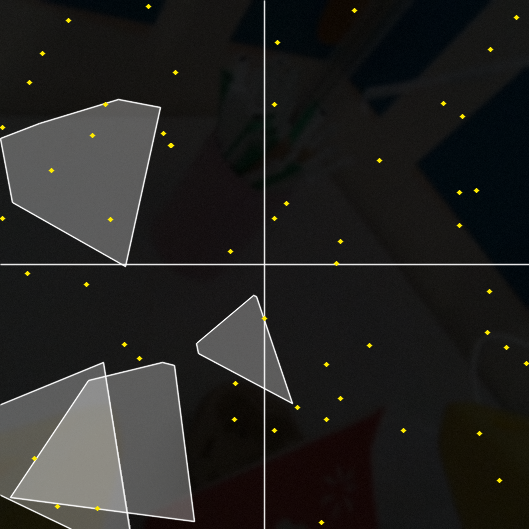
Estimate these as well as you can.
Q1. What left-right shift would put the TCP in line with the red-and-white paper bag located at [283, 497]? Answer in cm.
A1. right 0.3

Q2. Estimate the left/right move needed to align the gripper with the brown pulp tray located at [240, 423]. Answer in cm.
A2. left 3.4

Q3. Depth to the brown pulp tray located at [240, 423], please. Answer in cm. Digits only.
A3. 41.0

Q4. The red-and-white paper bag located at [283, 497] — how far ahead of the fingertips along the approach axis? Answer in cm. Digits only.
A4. 7.2

